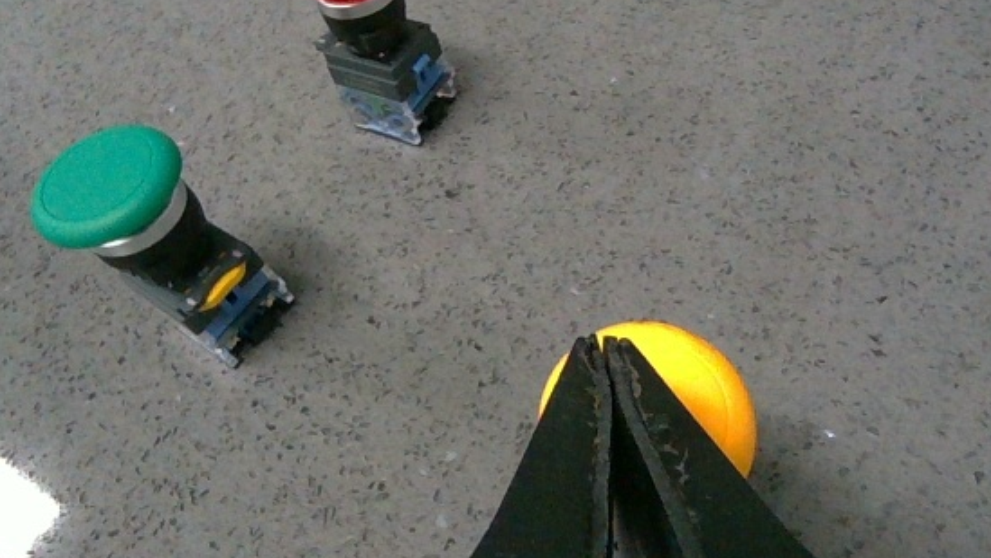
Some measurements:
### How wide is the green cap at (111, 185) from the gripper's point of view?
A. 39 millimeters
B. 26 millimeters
A.

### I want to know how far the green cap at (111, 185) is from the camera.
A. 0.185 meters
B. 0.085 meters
A.

